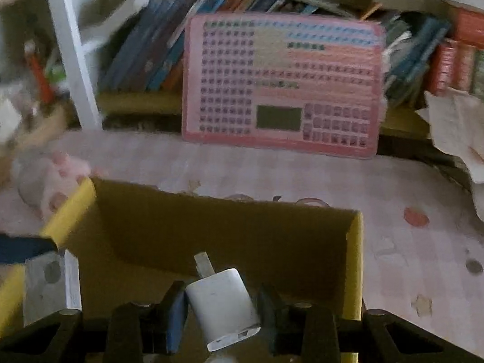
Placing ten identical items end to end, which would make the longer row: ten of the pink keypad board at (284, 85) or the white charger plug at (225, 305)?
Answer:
the pink keypad board
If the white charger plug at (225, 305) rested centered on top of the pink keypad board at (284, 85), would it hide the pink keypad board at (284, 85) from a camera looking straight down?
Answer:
no
